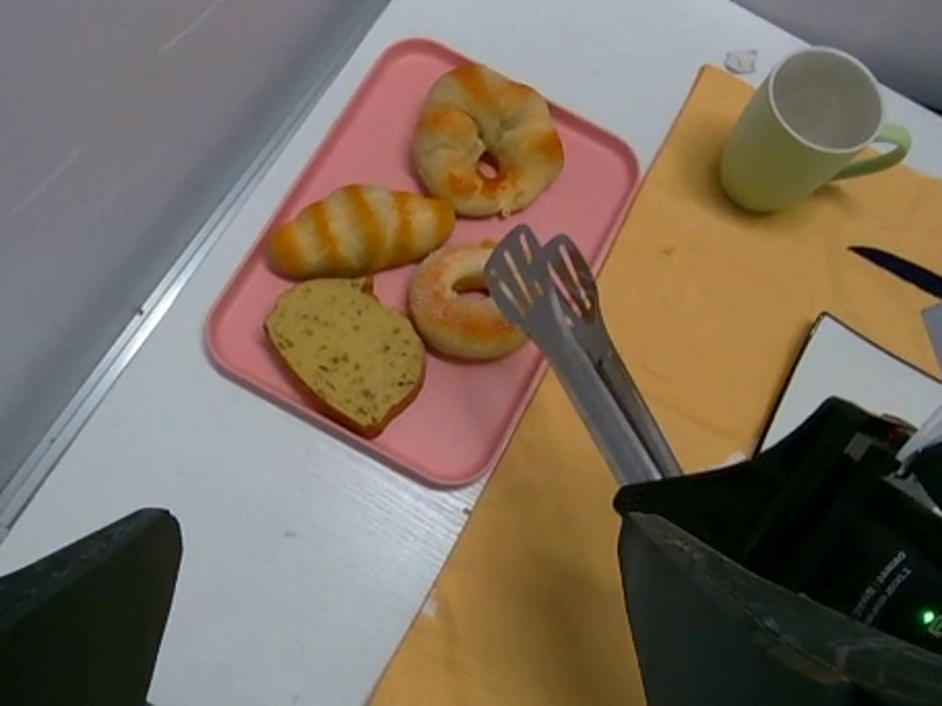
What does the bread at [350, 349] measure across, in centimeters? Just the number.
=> 11.0
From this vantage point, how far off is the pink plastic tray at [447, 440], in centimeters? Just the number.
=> 55.9
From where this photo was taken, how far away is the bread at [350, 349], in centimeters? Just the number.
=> 54.4
